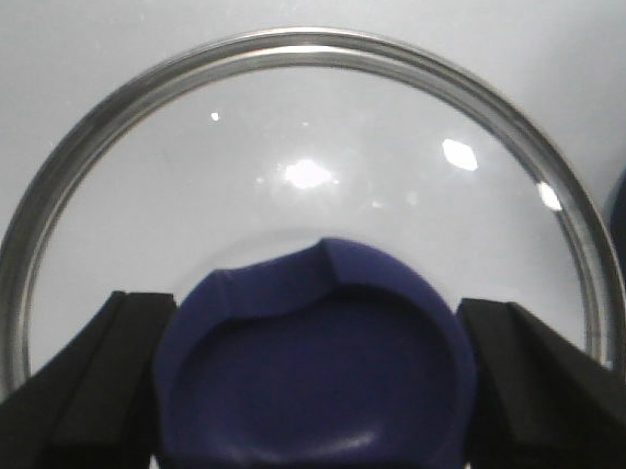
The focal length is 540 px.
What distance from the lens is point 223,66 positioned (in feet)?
0.493

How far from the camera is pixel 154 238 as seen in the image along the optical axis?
0.870ft

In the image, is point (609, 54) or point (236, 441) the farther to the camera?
point (609, 54)

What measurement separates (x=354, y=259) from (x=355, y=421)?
0.079 ft

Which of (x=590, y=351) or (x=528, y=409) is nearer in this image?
(x=528, y=409)

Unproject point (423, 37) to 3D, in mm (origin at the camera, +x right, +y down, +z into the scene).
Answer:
(58, -104, 280)

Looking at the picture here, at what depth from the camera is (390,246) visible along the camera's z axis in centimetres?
27.6

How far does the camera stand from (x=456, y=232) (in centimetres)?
27.6

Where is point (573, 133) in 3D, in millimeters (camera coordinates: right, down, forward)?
(141, -55, 290)

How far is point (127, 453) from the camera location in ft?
0.257

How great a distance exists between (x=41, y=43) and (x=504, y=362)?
270mm

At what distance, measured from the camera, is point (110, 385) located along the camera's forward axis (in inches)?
3.18

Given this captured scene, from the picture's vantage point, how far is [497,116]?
15.4cm

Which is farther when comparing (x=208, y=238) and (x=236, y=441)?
(x=208, y=238)

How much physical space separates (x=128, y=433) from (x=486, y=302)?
0.217ft

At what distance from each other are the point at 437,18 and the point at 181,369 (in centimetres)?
25.3

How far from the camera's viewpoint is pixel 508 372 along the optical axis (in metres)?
0.087

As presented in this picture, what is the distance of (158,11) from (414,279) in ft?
0.783

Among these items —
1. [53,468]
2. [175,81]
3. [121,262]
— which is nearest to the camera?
[53,468]

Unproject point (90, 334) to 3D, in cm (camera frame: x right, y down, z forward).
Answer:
(-3.6, 1.6, 8.9)

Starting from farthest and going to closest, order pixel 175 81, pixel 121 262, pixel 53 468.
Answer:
1. pixel 121 262
2. pixel 175 81
3. pixel 53 468

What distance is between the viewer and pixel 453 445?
8.1 cm

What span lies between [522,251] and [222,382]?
22.6 centimetres
